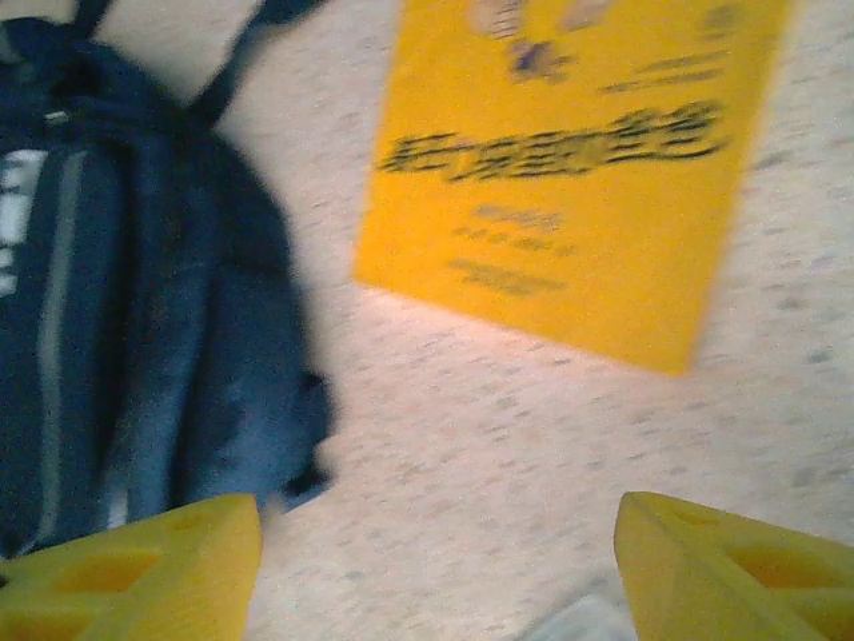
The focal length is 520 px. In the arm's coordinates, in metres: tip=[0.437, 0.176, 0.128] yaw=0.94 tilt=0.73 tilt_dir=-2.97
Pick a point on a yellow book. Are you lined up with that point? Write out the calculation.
Yellow book: at (574, 175)
Going straight down, the gripper lands at: (606, 427)
Offset right in the picture ≈ -0.003 m
Offset up in the picture ≈ 0.088 m
Picture right, in the arm's axes = (cos(yaw), sin(yaw)) = (cos(0.94), sin(0.94)) = (0.590, 0.808)
Picture up, in the arm's axes = (-sin(yaw), cos(yaw)) = (-0.808, 0.590)
Move = offset right × picture right + offset up × picture up = -0.003 × (0.590, 0.808) + 0.088 × (-0.808, 0.590) = (-0.073, 0.049) m
Target = tip + move = (0.437, 0.176) + (-0.073, 0.049) = (0.364, 0.225) m
Length of the move = √((-0.073)² + 0.049²) = 0.088 m
Lined up (within 0.02 m)? 0.088 ≥ 0.02, so no
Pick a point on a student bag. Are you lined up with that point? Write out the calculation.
Student bag: at (135, 295)
Going straight down, the gripper lands at: (606, 427)
Offset right in the picture ≈ -0.208 m
Offset up in the picture ≈ 0.056 m
Picture right, in the arm's axes = (cos(yaw), sin(yaw)) = (cos(0.94), sin(0.94)) = (0.590, 0.808)
Picture up, in the arm's axes = (-sin(yaw), cos(yaw)) = (-0.808, 0.590)
Move = offset right × picture right + offset up × picture up = -0.208 × (0.590, 0.808) + 0.056 × (-0.808, 0.590) = (-0.168, -0.135) m
Target = tip + move = (0.437, 0.176) + (-0.168, -0.135) = (0.269, 0.041) m
Length of the move = √((-0.168)² + (-0.135)²) = 0.216 m
Lined up (within 0.02 m)? 0.216 ≥ 0.02, so no
